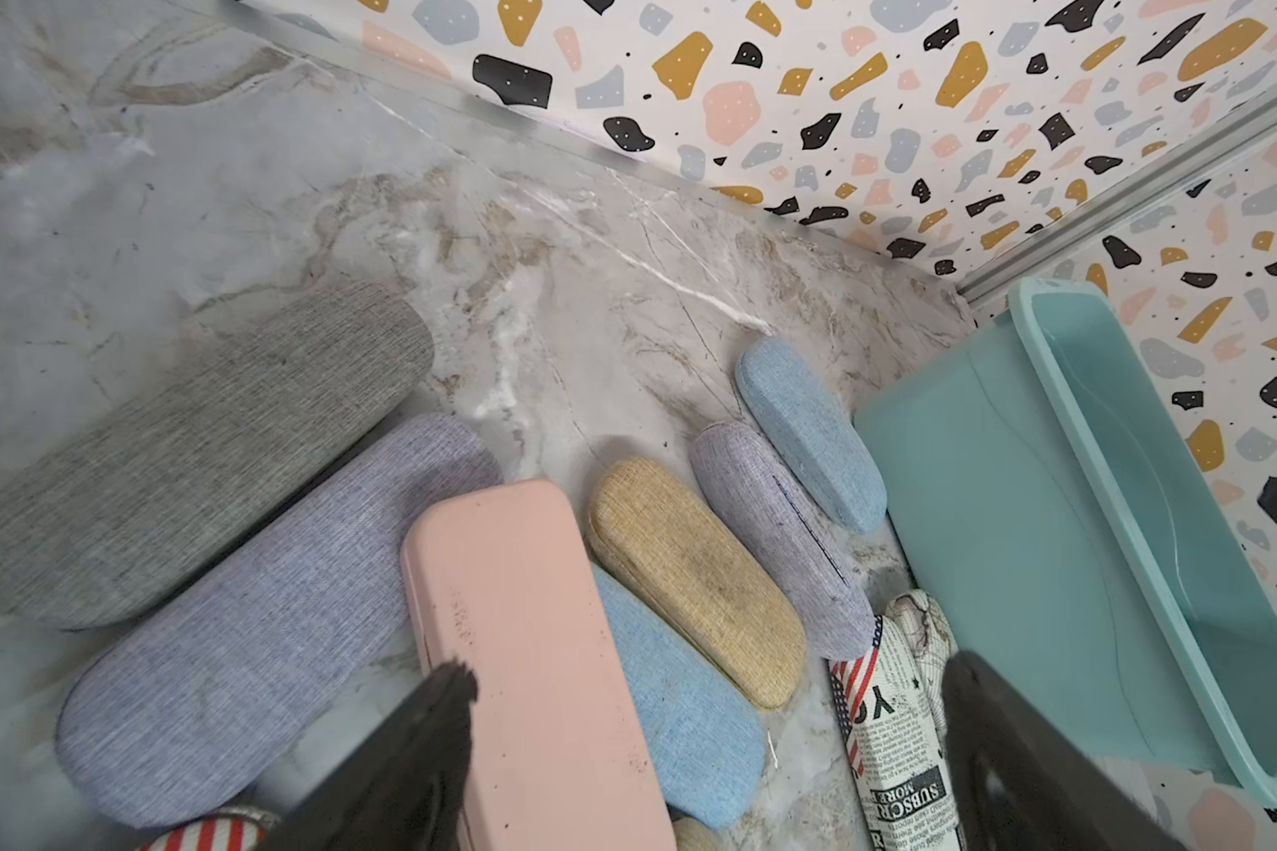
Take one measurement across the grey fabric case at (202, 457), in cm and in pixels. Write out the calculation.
Real size ≈ 5.7 cm
Opposite edges: (159, 391), (250, 529)
Size in the image = √((250 − 159)² + (529 − 391)²) = 165 px
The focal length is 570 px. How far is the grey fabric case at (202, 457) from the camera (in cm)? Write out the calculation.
Distance from the camera = focal length × real size / size in the image = 570 × 5.7 / 165 = 19.7 cm
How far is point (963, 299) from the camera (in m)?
0.76
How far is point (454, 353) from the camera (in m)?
0.31
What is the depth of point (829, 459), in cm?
41.3
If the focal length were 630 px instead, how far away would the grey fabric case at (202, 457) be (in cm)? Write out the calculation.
Distance from the camera = focal length × real size / size in the image = 630 × 5.7 / 165 = 21.8 cm
